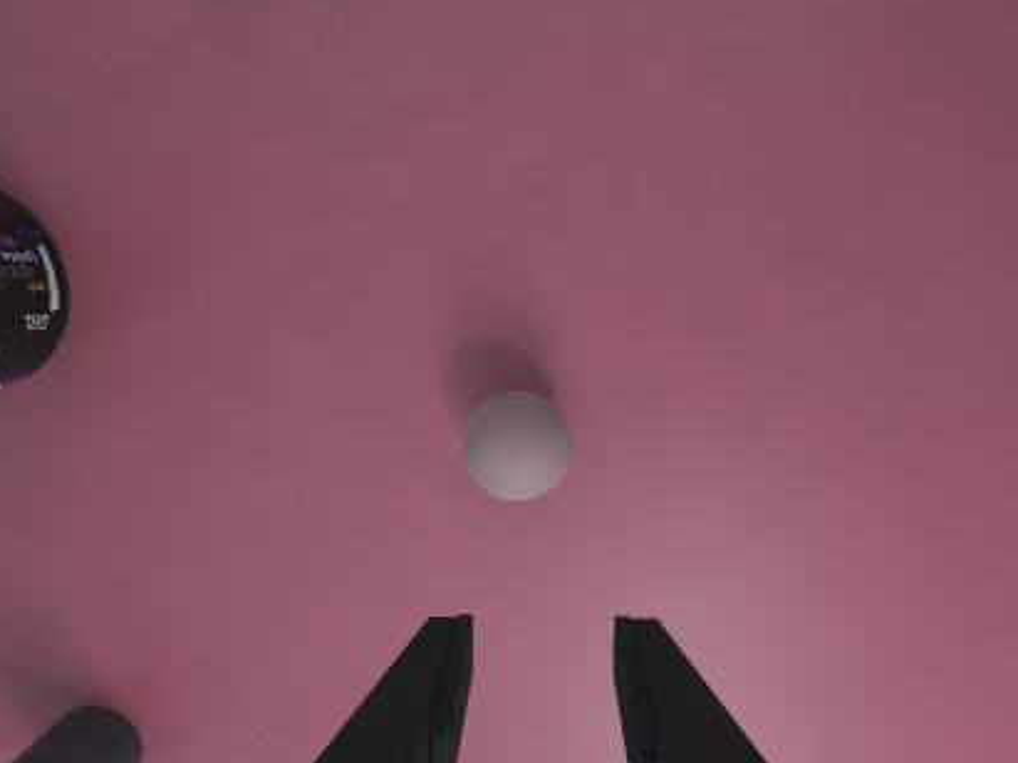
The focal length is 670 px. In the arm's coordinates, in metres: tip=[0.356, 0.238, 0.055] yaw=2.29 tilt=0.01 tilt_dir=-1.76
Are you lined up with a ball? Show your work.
Ball: pixel (516, 444)
Going straight down, the gripper lands at: (547, 438)
Offset right in the image ≈ -0.009 m
Offset up in the image ≈ -0.001 m
Image right, in the arm's axes = (cos(yaw), sin(yaw)) = (cos(2.29), sin(2.29)) = (-0.659, 0.752)
Image up, in the arm's axes = (-sin(yaw), cos(yaw)) = (-0.752, -0.659)
Move = offset right × image right + offset up × image up = -0.009 × (-0.659, 0.752) + (-0.001) × (-0.752, -0.659) = (0.007, -0.006) m
New position = tip + move = (0.356, 0.238) + (0.007, -0.006) = (0.363, 0.232) m
Length of the move = √(0.007² + (-0.006)²) = 0.009 m
Lined up (within 0.02 m)? 0.009 < 0.02, so yes
